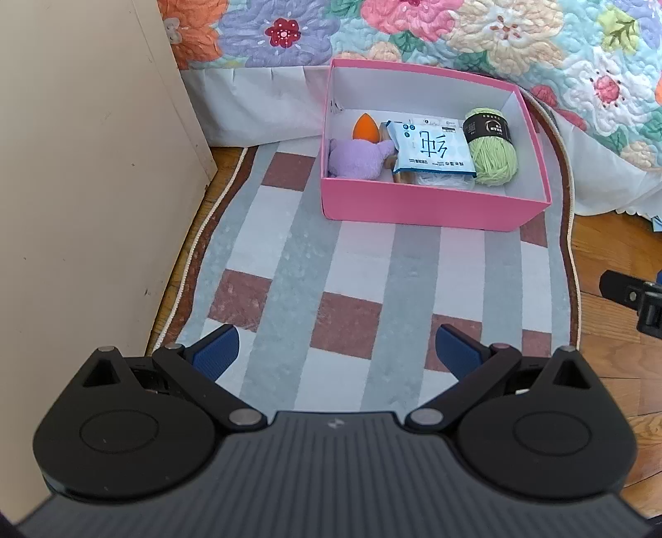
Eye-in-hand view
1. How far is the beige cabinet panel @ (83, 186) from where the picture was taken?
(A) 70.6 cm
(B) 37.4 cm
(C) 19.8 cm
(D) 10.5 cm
(C) 19.8 cm
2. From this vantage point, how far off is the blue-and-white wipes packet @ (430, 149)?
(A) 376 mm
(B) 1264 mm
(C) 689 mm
(A) 376 mm
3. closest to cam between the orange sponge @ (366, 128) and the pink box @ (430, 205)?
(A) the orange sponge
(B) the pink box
(B) the pink box
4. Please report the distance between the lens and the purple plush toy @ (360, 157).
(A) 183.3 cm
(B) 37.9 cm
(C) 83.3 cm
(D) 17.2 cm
(B) 37.9 cm
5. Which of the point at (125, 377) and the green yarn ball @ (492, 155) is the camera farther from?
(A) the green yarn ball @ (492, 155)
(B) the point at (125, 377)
(A) the green yarn ball @ (492, 155)
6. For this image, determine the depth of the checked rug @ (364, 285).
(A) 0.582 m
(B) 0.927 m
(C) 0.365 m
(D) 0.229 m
(C) 0.365 m
